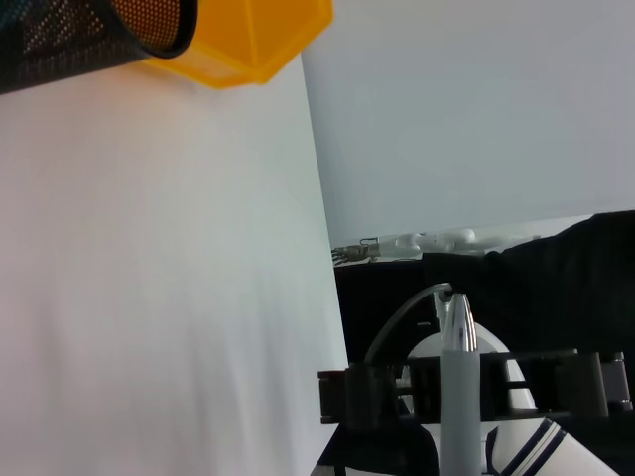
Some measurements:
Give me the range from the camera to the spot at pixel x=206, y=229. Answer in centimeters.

47.3 centimeters

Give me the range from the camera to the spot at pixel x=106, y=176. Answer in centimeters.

36.2 centimeters

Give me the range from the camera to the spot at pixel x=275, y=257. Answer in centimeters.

60.3 centimeters

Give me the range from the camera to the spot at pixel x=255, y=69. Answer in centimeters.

44.6 centimeters

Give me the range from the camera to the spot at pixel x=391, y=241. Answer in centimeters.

239.9 centimeters

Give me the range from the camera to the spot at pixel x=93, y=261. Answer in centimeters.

34.3 centimeters

